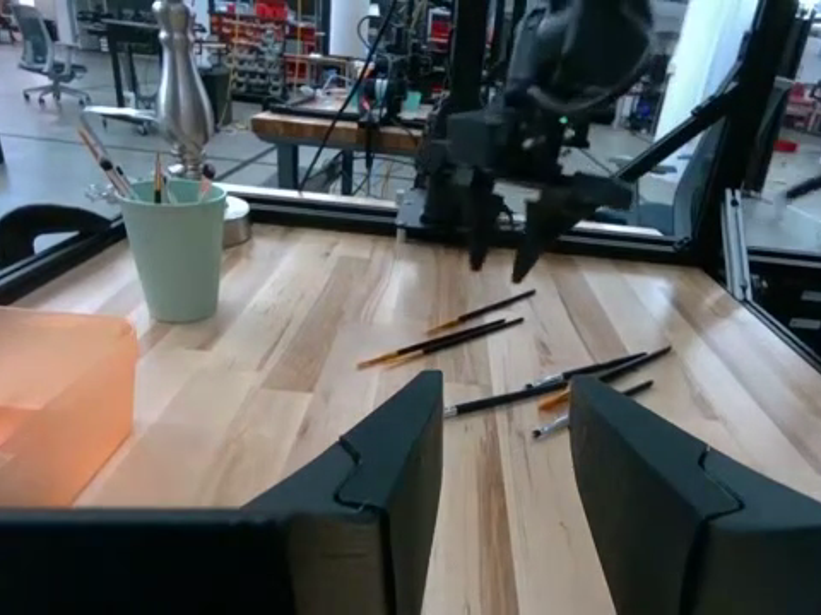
Operator: Should the camera pan left to bring the pale green cup to the centre of the shot?
Robot: Yes.
Operator: Does dragging the pale green cup rightward take it away from the middle of the image?
Robot: No.
